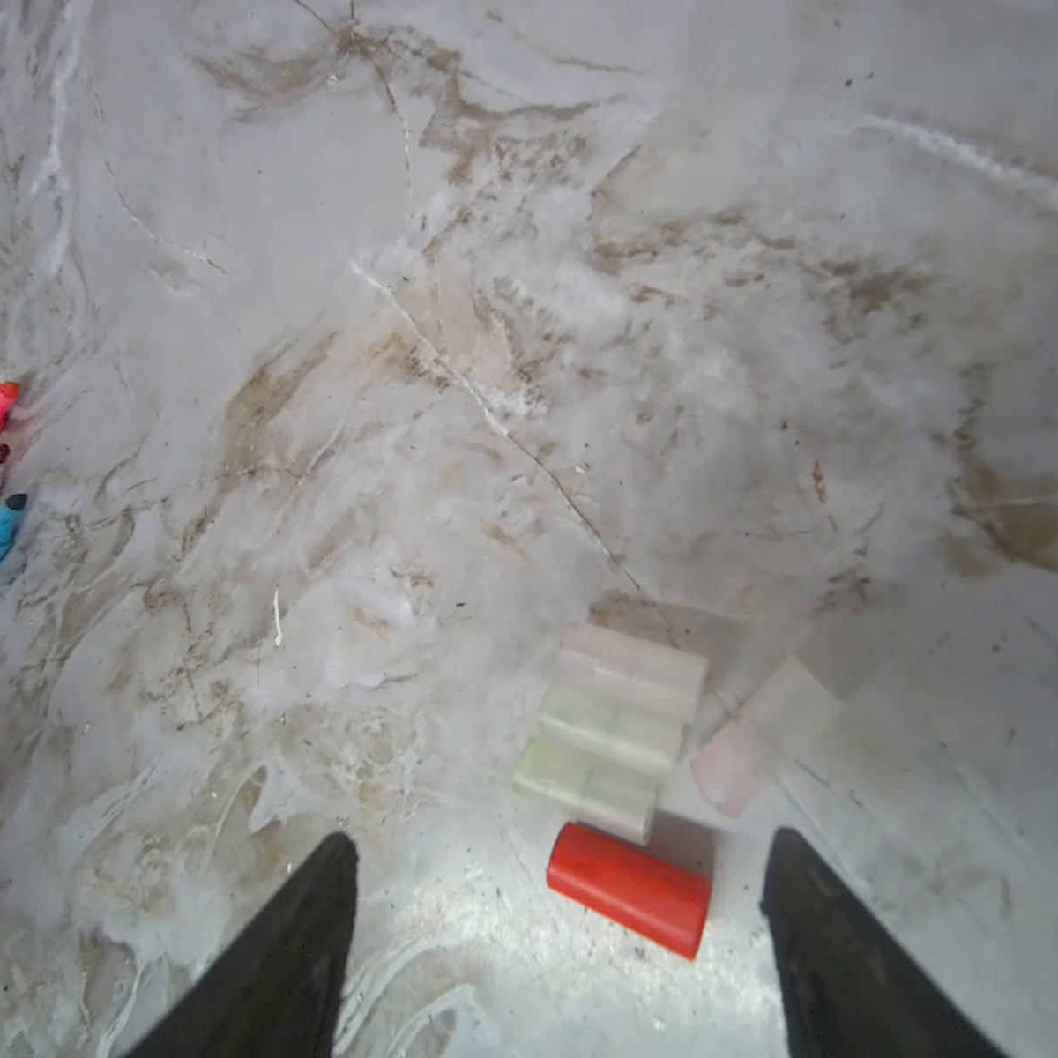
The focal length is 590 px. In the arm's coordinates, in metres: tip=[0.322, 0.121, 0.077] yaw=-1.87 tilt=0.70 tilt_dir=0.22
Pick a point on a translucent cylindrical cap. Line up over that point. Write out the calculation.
Translucent cylindrical cap: pixel (606, 795)
Going straight down, the gripper lands at: (651, 778)
Error right in the picture: about -0.012 m
Error up in the picture: about -0.006 m
Picture right, in the arm's axes = (cos(yaw), sin(yaw)) = (cos(-1.87), sin(-1.87)) = (-0.295, -0.956)
Picture up, in the arm's axes = (-sin(yaw), cos(yaw)) = (0.956, -0.295)
Move = error right * picture right + error up * picture up = -0.012 * (-0.295, -0.956) + (-0.006) * (0.956, -0.295) = (-0.002, 0.013) m
Goal = tip + move = (0.322, 0.121) + (-0.002, 0.013) = (0.320, 0.134) m
Length of the move = sqrt((-0.002)^2 + 0.013^2) = 0.013 m
Lined up before moving (within 0.02 m)? 0.013 < 0.02, so yes
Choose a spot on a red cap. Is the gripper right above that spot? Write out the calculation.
Red cap: pixel (600, 872)
Going straight down, the gripper lands at: (651, 778)
Error right in the picture: about -0.012 m
Error up in the picture: about -0.022 m
Picture right, in the arm's axes = (cos(yaw), sin(yaw)) = (cos(-1.87), sin(-1.87)) = (-0.295, -0.956)
Picture up, in the arm's axes = (-sin(yaw), cos(yaw)) = (0.956, -0.295)
Move = error right * picture right + error up * picture up = -0.012 * (-0.295, -0.956) + (-0.022) * (0.956, -0.295) = (-0.017, 0.018) m
Goal = tip + move = (0.322, 0.121) + (-0.017, 0.018) = (0.305, 0.139) m
Length of the move = sqrt((-0.017)^2 + 0.018^2) = 0.025 m
Lined up (within 0.02 m)? 0.025 >= 0.02, so no
